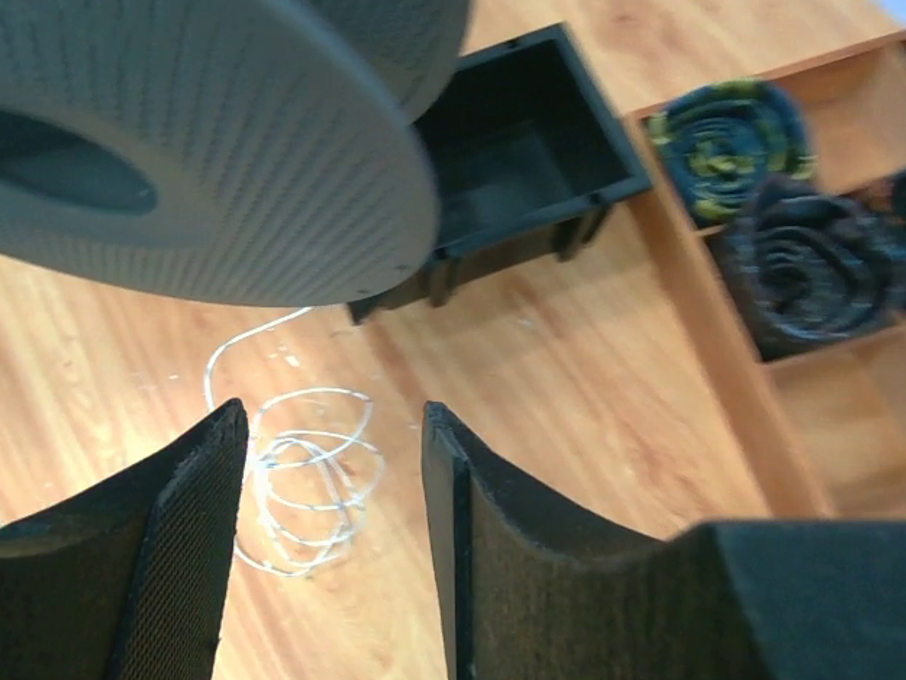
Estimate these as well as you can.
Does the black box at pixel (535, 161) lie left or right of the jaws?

Right.

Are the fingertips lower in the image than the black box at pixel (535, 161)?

Yes.

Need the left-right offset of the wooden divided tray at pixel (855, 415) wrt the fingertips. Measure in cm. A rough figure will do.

Right 30 cm.

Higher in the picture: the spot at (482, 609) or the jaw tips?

The jaw tips.

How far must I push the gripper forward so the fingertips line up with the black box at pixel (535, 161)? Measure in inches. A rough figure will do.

~11 in.

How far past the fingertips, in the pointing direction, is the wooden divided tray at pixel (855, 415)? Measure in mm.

~120 mm.

